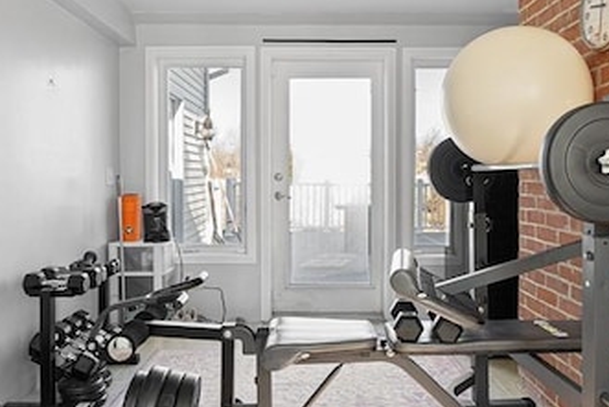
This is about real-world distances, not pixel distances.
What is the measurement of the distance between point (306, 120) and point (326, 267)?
3.92 ft

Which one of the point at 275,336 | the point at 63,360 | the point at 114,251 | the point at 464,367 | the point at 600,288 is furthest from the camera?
the point at 114,251

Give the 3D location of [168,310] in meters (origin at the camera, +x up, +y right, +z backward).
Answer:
(-0.43, -0.55, -2.75)

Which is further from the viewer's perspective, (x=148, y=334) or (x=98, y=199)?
(x=98, y=199)

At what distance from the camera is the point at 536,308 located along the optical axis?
3.38m

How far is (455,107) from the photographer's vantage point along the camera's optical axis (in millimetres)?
2625

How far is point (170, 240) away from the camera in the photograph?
5.01 m

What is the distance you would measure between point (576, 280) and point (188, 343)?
2.79 meters

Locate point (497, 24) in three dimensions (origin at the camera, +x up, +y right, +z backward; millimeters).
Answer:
(1419, 1534, -5280)

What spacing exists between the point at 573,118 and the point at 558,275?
1.40 meters

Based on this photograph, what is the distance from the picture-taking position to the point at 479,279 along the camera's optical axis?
2703 millimetres

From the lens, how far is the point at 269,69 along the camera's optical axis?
17.3 ft

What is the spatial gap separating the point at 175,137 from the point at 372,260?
73.6 inches

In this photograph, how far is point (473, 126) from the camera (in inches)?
101

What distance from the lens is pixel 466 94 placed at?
2563 mm

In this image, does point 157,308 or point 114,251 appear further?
point 114,251

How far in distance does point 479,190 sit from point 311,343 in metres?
1.45

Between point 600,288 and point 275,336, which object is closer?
point 600,288

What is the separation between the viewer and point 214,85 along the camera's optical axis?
5.39 meters

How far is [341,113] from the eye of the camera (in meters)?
5.35

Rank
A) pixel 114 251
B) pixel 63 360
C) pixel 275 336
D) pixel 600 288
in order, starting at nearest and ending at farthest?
pixel 600 288 → pixel 275 336 → pixel 63 360 → pixel 114 251

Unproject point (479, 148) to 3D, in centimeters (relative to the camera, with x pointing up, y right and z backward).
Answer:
(22, 69, -263)

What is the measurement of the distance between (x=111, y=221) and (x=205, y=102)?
3.96ft
